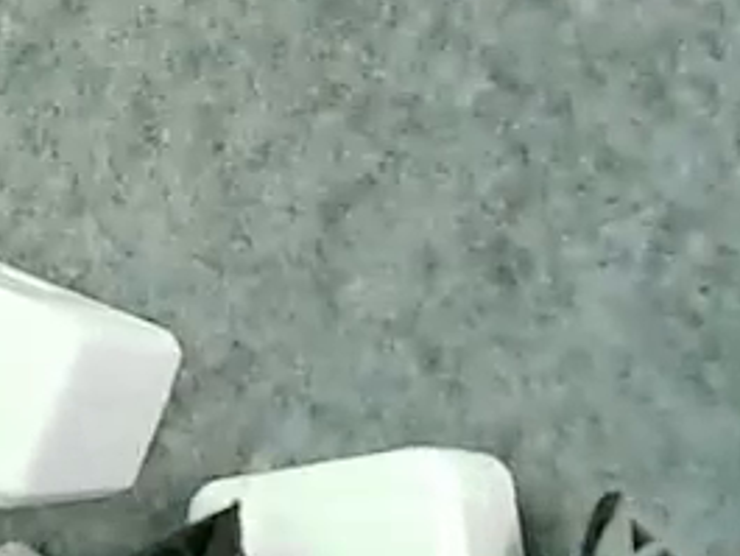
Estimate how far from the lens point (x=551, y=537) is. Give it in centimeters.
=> 13.0 centimeters.
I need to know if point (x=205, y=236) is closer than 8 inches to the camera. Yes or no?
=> Yes.
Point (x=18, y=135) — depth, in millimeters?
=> 157 millimeters.
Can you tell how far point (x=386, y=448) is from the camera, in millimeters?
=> 137 millimeters.
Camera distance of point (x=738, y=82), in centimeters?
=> 13.0 centimeters.
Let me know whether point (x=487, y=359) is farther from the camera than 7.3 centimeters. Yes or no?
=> Yes.
